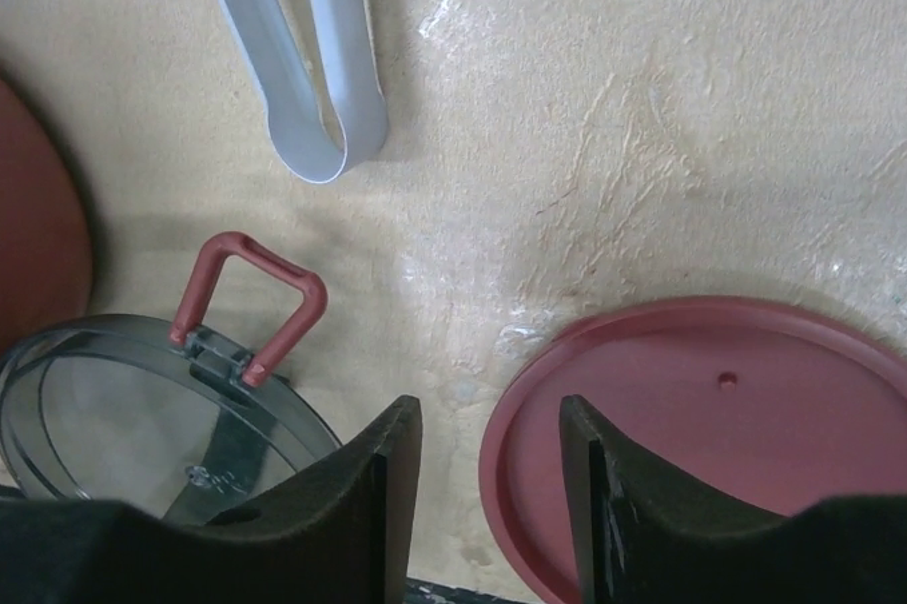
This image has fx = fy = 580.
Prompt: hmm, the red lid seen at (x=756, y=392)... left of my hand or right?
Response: right

